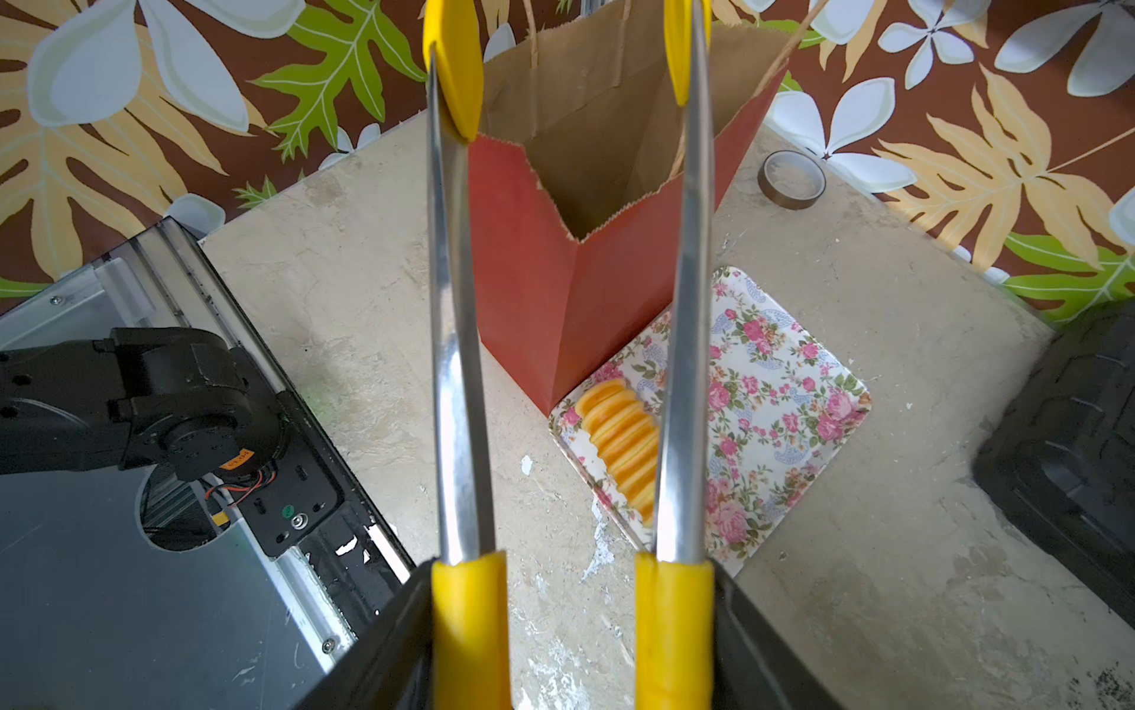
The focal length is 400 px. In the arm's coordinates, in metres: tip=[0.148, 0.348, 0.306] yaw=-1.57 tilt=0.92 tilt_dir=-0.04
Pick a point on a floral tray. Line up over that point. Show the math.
Floral tray: pixel (787, 394)
Where the gripper would land: (549, 566)
Gap right in the picture ~ 0.254 m
Gap up in the picture ~ 0.158 m
Picture right, in the arm's axes = (cos(yaw), sin(yaw)) = (cos(-1.57), sin(-1.57)) = (0.001, -1.000)
Picture up, in the arm's axes = (-sin(yaw), cos(yaw)) = (1.000, 0.001)
Move = gap right * picture right + gap up * picture up = 0.254 * (0.001, -1.000) + 0.158 * (1.000, 0.001) = (0.158, -0.254) m
New position = tip + move = (0.148, 0.348) + (0.158, -0.254) = (0.306, 0.094) m
Distance to move = sqrt(0.158**2 + (-0.254)**2) = 0.299 m
Lined up already (within 0.02 m)? 0.299 >= 0.02, so no
